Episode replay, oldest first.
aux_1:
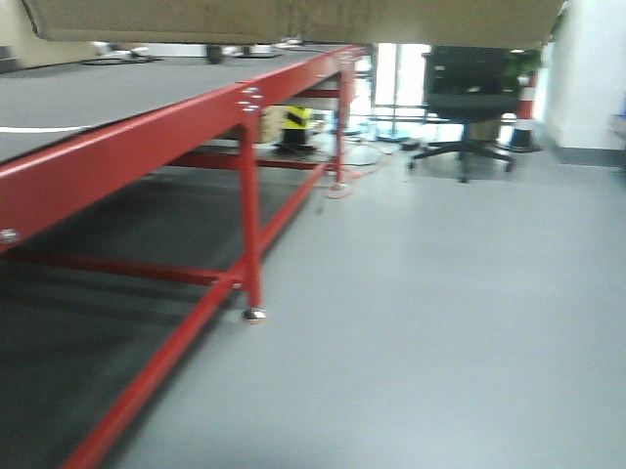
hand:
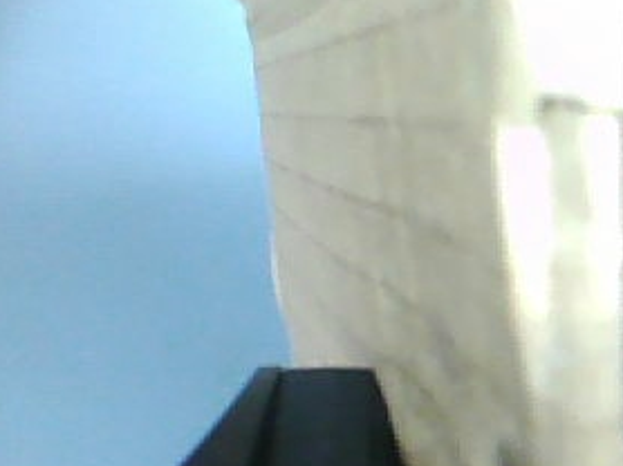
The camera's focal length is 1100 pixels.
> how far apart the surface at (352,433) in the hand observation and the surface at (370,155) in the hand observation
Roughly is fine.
37 mm
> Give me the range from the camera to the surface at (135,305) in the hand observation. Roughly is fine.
1277 mm
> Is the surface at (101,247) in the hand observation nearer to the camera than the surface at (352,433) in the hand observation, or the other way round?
the surface at (352,433) in the hand observation
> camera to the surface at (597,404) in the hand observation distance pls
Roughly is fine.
77 mm
